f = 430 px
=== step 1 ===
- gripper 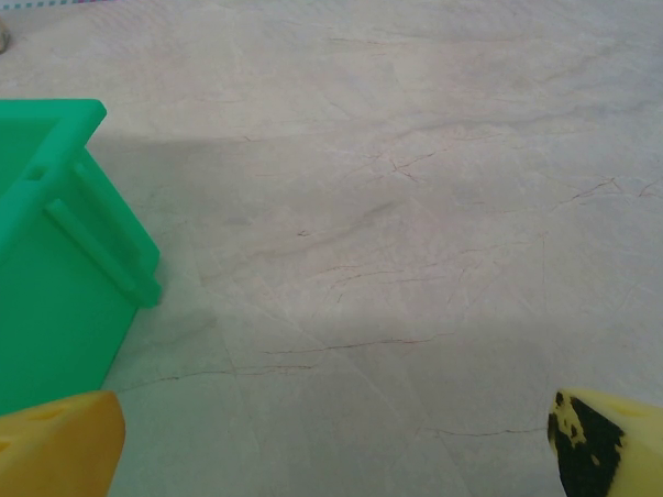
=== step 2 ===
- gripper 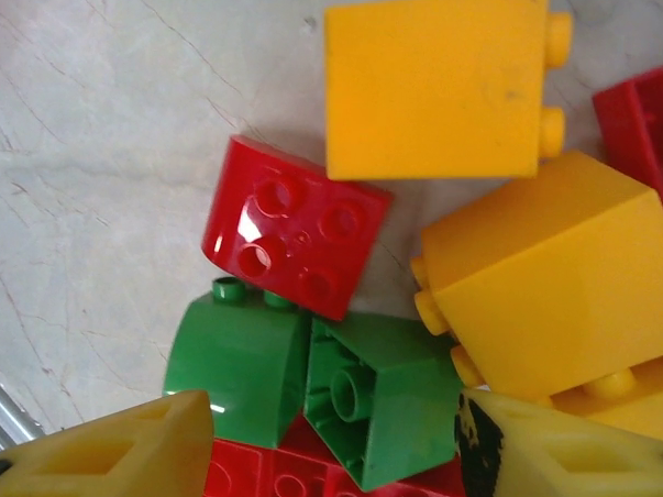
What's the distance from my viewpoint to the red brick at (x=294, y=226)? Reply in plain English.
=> The camera is separated from the red brick at (x=294, y=226) by 0.101 m.
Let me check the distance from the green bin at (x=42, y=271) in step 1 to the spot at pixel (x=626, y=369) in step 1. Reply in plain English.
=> The real-world distance between the green bin at (x=42, y=271) in step 1 and the spot at pixel (x=626, y=369) in step 1 is approximately 0.194 m.
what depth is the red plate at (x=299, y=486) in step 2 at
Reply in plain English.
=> From where the picture was taken, the red plate at (x=299, y=486) in step 2 is about 0.118 m away.
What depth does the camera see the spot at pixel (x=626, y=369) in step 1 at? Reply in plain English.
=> In camera coordinates, the spot at pixel (x=626, y=369) in step 1 has a depth of 0.150 m.
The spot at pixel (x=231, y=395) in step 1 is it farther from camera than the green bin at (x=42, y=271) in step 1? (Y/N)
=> Y
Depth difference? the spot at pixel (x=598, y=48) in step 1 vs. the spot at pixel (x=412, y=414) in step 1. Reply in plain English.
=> The spot at pixel (x=598, y=48) in step 1 sits deeper in the scene than the spot at pixel (x=412, y=414) in step 1, by 0.112 m.
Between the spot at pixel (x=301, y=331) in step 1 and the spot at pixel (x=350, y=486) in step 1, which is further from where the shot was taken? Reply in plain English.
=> In terms of distance to the camera, between the spot at pixel (x=350, y=486) in step 1 and the spot at pixel (x=301, y=331) in step 1 the larger belongs to the spot at pixel (x=301, y=331) in step 1.
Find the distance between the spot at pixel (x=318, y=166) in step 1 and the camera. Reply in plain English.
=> Along the camera's viewing axis, the spot at pixel (x=318, y=166) in step 1 is 0.225 m out.
